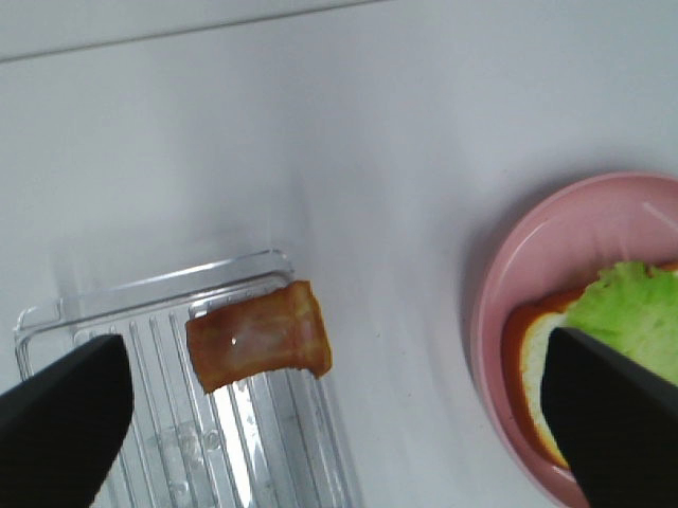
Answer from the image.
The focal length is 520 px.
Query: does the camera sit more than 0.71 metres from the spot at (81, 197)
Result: nope
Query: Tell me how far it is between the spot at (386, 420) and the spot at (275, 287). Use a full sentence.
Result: A straight line from the spot at (386, 420) to the spot at (275, 287) would be 0.102 metres long.
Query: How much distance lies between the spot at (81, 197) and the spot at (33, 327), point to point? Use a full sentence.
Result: Between the spot at (81, 197) and the spot at (33, 327), the distance is 0.076 metres.
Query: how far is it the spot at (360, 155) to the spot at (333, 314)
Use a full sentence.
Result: The distance separating the spot at (360, 155) and the spot at (333, 314) is roughly 0.099 metres.
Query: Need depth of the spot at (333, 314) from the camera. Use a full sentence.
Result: The depth of the spot at (333, 314) is 0.312 metres.
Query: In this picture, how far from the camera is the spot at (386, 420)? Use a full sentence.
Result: The camera is separated from the spot at (386, 420) by 0.311 metres.
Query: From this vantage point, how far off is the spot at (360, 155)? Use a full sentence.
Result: The distance from the camera to the spot at (360, 155) is 0.321 metres.
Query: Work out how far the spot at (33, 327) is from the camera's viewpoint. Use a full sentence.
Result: Seen from the camera, the spot at (33, 327) lies at a depth of 0.291 metres.
